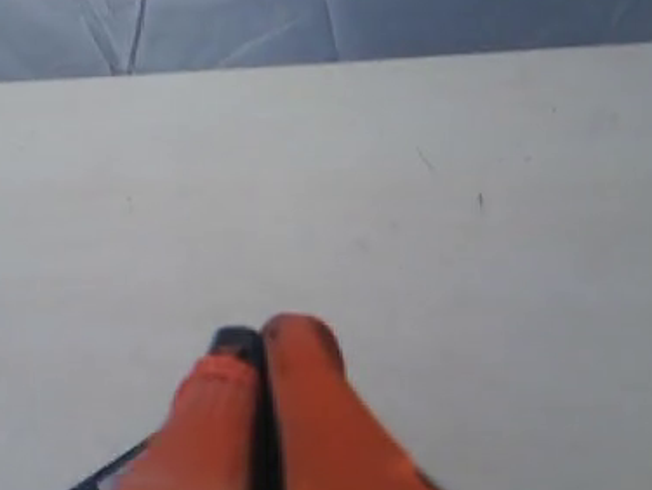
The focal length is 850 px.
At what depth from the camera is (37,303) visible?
0.568 m

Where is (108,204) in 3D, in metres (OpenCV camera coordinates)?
(-0.164, -0.030, 0.638)

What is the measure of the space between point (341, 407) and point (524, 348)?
39.5cm

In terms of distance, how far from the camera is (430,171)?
23.63 inches

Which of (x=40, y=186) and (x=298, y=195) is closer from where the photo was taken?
(x=298, y=195)

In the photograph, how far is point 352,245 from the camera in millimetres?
557

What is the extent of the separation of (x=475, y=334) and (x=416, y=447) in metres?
0.078

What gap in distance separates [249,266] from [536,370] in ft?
0.625

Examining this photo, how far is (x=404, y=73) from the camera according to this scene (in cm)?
70.1

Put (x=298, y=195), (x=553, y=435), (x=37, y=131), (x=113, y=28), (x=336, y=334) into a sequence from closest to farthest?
1. (x=553, y=435)
2. (x=336, y=334)
3. (x=298, y=195)
4. (x=37, y=131)
5. (x=113, y=28)

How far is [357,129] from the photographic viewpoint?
2.145 feet

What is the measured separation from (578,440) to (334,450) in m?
0.370

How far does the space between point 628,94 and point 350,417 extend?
58.6 cm

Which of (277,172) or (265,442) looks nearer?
(265,442)

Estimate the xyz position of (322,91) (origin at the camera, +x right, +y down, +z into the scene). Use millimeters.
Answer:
(-2, -127, 703)

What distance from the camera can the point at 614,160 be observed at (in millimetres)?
574

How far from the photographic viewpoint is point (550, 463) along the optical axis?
1.388 feet

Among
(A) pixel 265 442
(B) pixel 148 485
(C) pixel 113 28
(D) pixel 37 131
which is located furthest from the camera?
(C) pixel 113 28

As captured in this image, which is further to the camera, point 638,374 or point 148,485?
point 638,374

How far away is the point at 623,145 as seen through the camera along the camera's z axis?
0.585 metres

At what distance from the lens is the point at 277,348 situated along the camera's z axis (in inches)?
4.29

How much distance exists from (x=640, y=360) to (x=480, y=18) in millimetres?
442

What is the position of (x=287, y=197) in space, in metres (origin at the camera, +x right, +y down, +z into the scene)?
(-0.027, -0.034, 0.605)
